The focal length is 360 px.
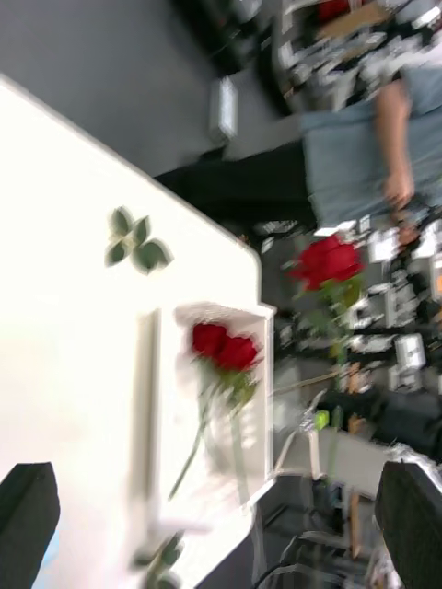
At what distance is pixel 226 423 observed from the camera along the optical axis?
0.779m

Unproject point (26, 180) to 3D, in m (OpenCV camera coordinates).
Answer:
(-0.229, -0.135, 0.425)

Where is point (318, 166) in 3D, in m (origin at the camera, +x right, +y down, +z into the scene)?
(0.299, -0.389, 1.087)

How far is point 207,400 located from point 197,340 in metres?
0.146

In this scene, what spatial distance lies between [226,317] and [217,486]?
323mm

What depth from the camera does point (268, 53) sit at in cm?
303.5

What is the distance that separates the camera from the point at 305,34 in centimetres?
427.1

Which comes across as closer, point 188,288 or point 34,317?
point 34,317

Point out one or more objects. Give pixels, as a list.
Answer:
- red flower [326, 261]

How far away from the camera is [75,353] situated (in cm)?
47.2

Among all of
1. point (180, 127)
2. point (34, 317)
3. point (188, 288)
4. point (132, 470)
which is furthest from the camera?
point (180, 127)

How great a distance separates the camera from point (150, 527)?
0.575 metres

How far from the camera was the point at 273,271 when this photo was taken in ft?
10.320

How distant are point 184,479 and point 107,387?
261mm

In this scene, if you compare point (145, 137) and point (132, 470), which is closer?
point (132, 470)

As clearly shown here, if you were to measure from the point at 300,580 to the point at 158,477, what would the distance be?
10.848ft

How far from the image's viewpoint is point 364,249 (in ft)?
8.920

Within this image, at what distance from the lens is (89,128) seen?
4.822ft
